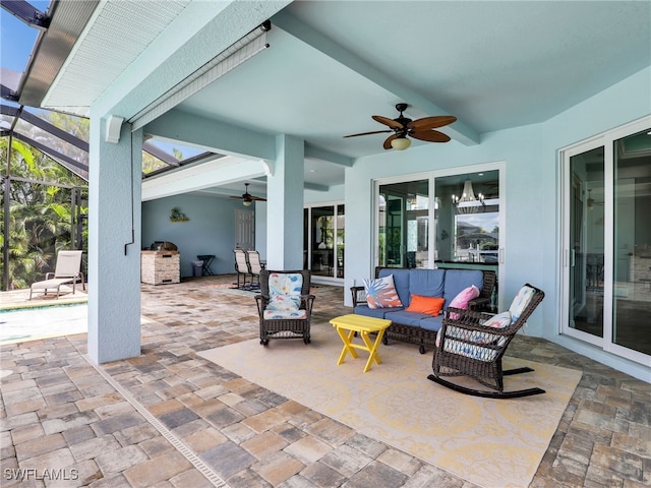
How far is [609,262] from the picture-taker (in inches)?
147

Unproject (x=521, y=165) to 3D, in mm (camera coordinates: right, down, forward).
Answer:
(2710, -1091, 4906)

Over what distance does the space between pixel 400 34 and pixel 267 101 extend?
5.72 feet

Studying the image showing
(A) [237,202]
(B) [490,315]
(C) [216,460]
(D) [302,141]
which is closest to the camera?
(C) [216,460]

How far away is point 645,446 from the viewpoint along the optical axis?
84.6 inches

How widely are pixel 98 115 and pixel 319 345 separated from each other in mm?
3456

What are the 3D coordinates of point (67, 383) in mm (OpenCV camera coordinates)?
(-2249, 1220, 3092)

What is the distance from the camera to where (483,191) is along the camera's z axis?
5387 millimetres

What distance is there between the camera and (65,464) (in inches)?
77.8

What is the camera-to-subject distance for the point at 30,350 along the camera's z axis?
13.2 ft

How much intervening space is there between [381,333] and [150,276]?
844 cm

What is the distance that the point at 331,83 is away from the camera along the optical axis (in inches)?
137

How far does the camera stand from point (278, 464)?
1977 millimetres

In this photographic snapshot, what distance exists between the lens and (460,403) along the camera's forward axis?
275 cm

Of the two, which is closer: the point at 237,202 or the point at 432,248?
the point at 432,248

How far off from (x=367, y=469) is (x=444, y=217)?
455cm

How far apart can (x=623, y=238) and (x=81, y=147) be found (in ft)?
27.1

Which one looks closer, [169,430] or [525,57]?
[169,430]

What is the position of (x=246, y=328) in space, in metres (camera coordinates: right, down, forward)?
(-1.13, 1.21, 5.07)

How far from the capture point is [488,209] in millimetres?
5316

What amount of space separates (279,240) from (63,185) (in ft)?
23.0

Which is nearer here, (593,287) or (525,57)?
(525,57)

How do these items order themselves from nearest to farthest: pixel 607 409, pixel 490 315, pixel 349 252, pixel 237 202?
pixel 607 409 < pixel 490 315 < pixel 349 252 < pixel 237 202
